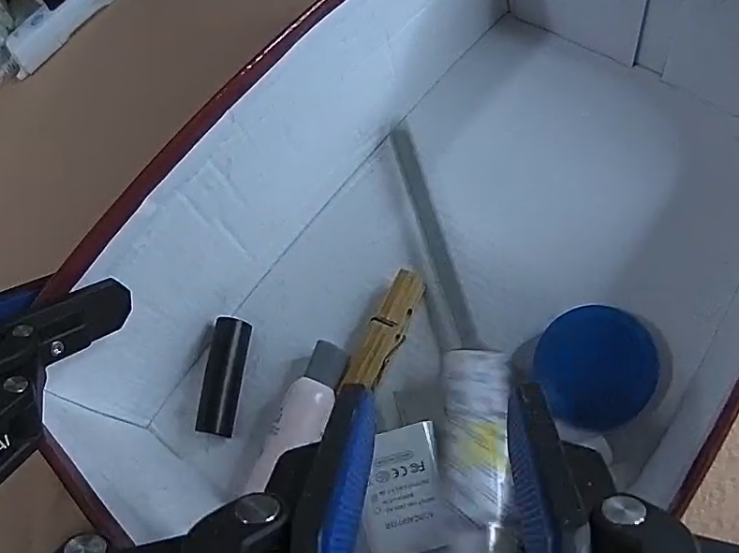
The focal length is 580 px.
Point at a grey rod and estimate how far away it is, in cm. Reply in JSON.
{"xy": [433, 239], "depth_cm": 26.1}
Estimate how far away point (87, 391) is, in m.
0.193
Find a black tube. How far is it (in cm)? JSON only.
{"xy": [224, 374], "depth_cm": 22.9}
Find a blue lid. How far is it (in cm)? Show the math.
Pixel: (601, 365)
Endpoints: (580, 429), (613, 306)
Size in pixels = sqrt((613 - 580)**2 + (429 - 306)**2) = 127 px
Actual size ~ 4.9 cm
Distance from the camera = focal length * actual size / size in pixels = 580 * 4.9 / 127 = 22.4 cm
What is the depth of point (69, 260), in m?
0.164
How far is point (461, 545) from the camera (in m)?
0.193
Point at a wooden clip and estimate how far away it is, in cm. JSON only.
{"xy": [386, 327], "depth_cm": 23.3}
